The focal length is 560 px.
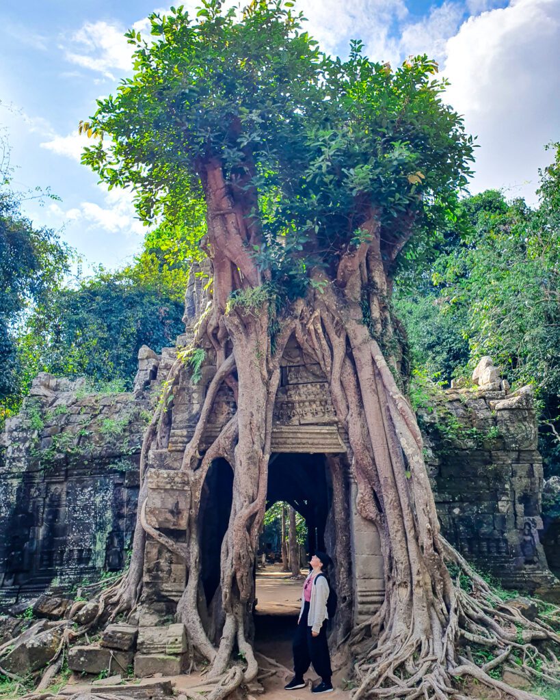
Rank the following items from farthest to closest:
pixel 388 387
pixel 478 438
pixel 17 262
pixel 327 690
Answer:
1. pixel 17 262
2. pixel 478 438
3. pixel 388 387
4. pixel 327 690

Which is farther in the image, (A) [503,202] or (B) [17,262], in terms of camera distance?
(A) [503,202]

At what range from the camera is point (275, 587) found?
13.9m

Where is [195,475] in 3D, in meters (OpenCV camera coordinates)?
(-0.90, 1.34, 5.96)

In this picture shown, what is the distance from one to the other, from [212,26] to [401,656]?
22.2ft

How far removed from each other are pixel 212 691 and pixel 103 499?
148 inches

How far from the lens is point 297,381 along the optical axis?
6.53m

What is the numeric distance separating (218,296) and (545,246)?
7.01m

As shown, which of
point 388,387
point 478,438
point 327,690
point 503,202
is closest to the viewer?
point 327,690

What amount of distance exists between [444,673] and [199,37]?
22.6ft

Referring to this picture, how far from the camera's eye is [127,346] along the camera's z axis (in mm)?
16422

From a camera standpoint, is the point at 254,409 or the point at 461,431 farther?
the point at 461,431

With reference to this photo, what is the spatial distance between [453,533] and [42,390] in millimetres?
6277

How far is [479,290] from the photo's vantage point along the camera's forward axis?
451 inches

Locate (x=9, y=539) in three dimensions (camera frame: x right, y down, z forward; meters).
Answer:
(-3.60, 2.52, 7.44)

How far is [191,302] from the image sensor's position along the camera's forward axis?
9008 mm

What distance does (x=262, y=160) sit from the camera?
6.37 metres

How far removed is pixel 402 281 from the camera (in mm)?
8023

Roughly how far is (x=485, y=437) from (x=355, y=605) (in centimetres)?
304

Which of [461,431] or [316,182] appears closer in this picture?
[316,182]

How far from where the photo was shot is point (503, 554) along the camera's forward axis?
698cm

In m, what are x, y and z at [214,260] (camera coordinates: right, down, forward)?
(-0.79, -1.07, 6.70)

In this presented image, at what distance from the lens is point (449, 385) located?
583 inches
